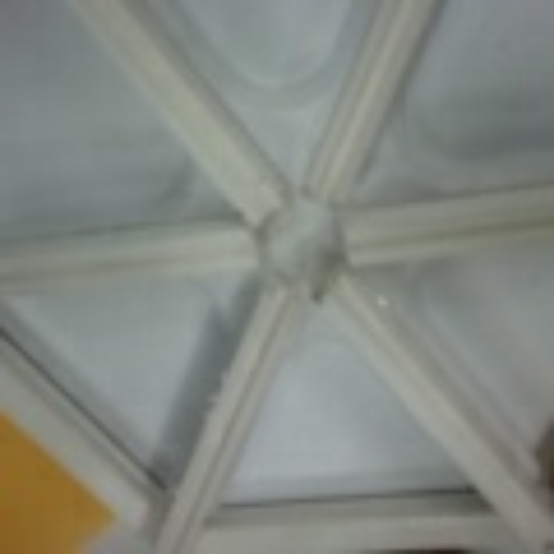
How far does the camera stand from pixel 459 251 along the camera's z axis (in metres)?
0.133

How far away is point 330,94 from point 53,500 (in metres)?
0.122

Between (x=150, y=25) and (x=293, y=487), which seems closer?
(x=150, y=25)

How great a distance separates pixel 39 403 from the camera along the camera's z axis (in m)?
0.166

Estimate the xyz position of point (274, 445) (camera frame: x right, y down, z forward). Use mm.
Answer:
(-6, 37, 176)

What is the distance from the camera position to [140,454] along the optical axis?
0.174 m

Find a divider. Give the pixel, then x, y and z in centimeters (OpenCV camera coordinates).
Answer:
(219, 403), at (-1.7, 2.2, 14.9)

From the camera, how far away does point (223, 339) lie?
157 millimetres

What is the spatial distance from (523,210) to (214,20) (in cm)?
6.7

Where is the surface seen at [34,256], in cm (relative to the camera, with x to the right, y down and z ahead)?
(-5.2, -0.8, 13.9)

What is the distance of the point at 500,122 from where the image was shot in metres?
0.137

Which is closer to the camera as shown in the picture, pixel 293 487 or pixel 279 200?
pixel 279 200

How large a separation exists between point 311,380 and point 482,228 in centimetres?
5.9

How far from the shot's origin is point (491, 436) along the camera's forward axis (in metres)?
0.160

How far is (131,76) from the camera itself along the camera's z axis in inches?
4.93

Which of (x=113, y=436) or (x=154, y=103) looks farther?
(x=113, y=436)

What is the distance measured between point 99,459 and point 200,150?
0.085m

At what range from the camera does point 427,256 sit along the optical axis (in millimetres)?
133
